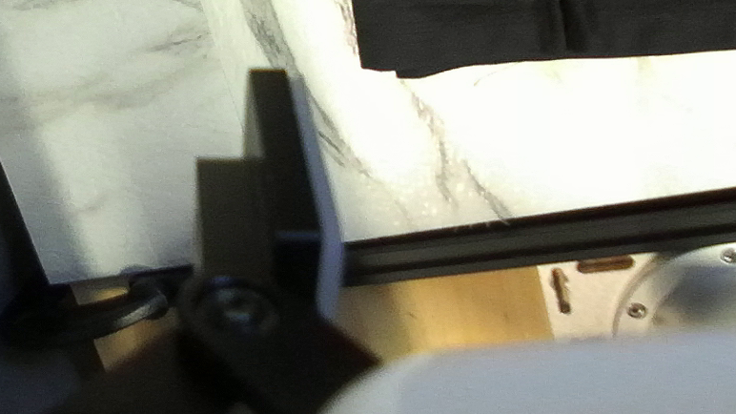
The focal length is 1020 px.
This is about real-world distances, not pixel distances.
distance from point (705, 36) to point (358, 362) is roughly 46 cm
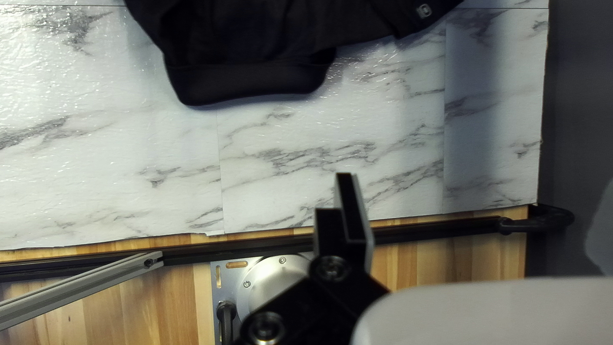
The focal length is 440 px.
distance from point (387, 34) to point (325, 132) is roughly 14 cm
